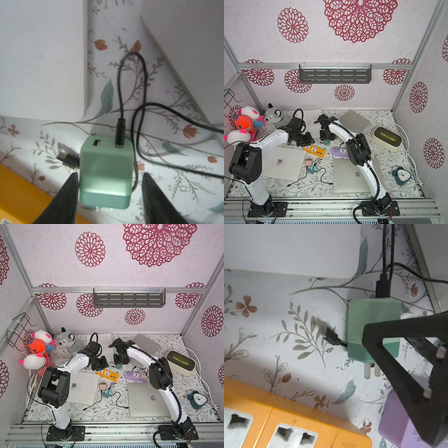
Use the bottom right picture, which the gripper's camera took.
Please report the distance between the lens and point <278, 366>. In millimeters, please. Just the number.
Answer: 147
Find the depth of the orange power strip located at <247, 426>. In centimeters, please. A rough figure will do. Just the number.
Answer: 11
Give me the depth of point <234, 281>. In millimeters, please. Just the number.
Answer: 127
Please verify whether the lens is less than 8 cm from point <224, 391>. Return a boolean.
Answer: false
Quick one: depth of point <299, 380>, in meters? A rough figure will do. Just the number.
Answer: 0.16
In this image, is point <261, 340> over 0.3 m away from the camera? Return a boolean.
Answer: false
